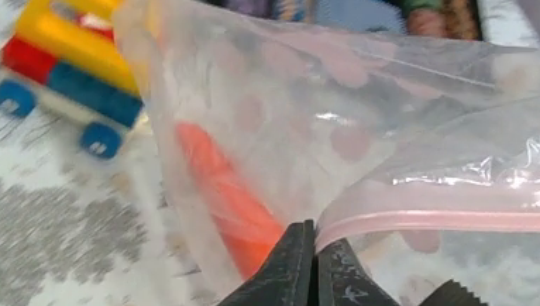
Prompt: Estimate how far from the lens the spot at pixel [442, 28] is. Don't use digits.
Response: Five hundred ninety-three millimetres

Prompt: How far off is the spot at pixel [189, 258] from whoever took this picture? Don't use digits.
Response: Four hundred thirty-six millimetres

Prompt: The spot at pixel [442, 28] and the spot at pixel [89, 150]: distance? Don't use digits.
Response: Three hundred fifty-seven millimetres

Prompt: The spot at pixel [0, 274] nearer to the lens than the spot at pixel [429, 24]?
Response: Yes

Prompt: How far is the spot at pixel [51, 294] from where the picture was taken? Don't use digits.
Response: Three hundred ninety-one millimetres

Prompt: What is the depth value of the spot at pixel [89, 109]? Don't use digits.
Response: Four hundred twenty-nine millimetres

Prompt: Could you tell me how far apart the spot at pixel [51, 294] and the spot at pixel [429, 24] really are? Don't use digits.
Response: Four hundred seventeen millimetres

